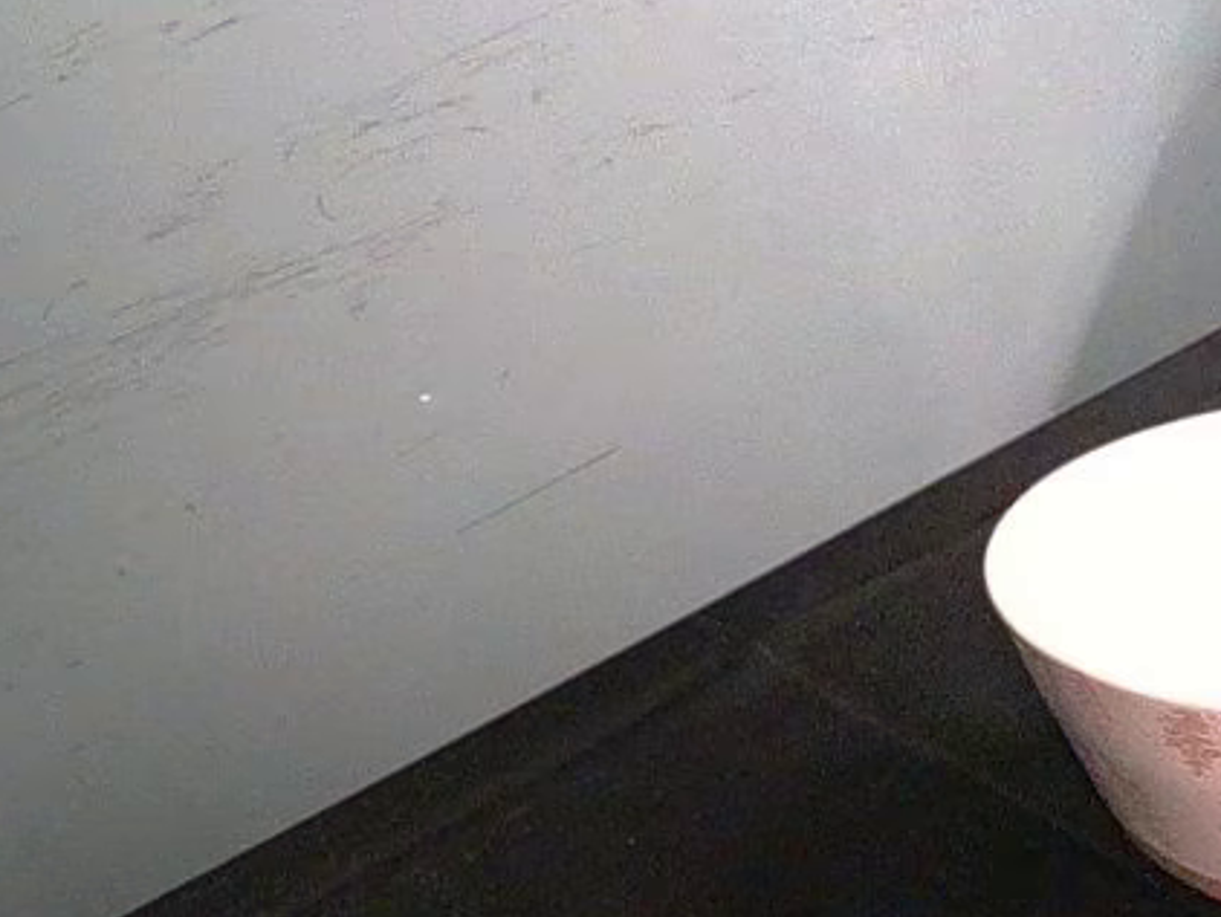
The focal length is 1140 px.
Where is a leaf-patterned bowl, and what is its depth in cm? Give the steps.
Location: (1173, 577)
Edge pixels: (1173, 423), (1173, 872)
Size in the image = 872 − 423 = 449 px
True size ≈ 11.4 cm
Depth = focal length × true size / size in the image = 1140 × 11.4 / 449 = 28.9 cm
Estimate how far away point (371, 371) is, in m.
0.71
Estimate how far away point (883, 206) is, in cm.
78.2
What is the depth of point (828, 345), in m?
0.80
